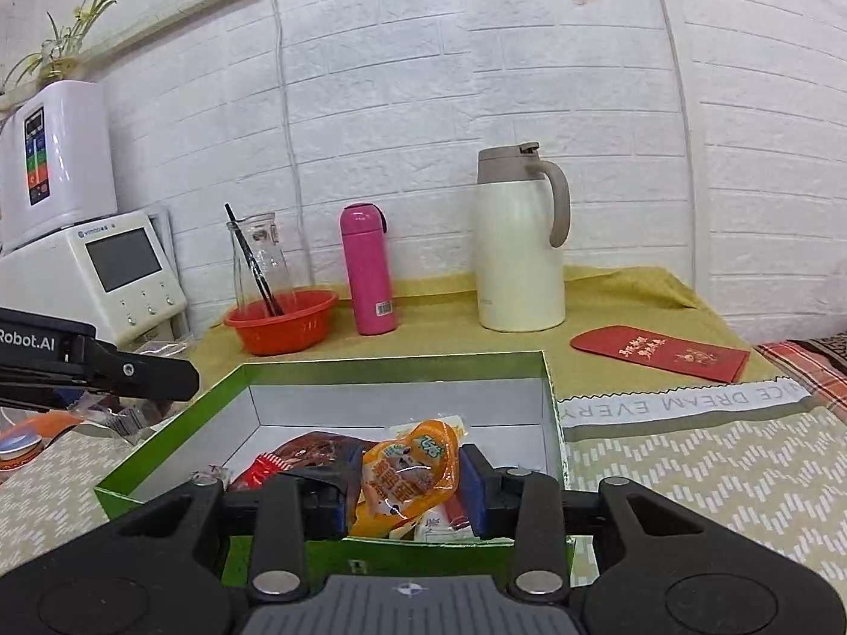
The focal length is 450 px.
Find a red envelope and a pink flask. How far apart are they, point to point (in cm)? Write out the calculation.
Red envelope: pixel (714, 362), depth ~ 41.6 cm
Pink flask: pixel (361, 222), depth ~ 64.5 cm
Offset across the image ~ 45.7 cm
Depth offset = 64.5 - 41.6 = 22.9 cm
Total distance = sqrt(offset across the image**2 + depth offset**2) = sqrt(45.7**2 + 22.9**2) = 51.1 cm
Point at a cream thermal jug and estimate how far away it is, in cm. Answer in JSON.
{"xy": [521, 224], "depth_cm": 57.6}
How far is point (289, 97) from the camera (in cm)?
67.4
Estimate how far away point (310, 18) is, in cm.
61.7
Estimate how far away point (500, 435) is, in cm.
36.4
